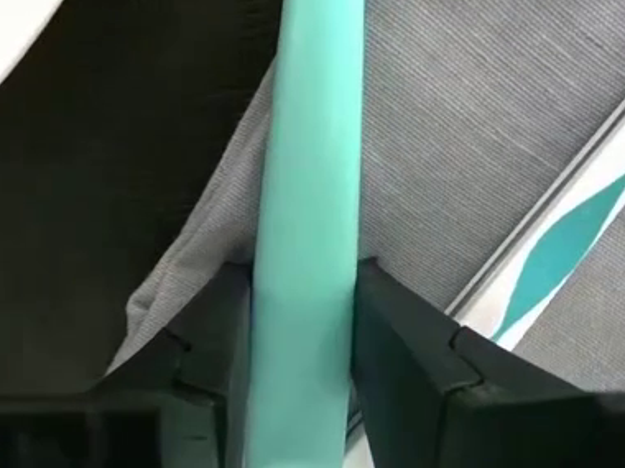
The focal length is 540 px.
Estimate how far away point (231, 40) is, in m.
0.10
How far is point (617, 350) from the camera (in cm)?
10.5
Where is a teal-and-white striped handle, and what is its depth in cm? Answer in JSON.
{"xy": [622, 179], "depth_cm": 9.6}
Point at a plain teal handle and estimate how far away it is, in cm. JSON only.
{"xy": [310, 120], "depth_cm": 9.3}
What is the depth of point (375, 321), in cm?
8.1
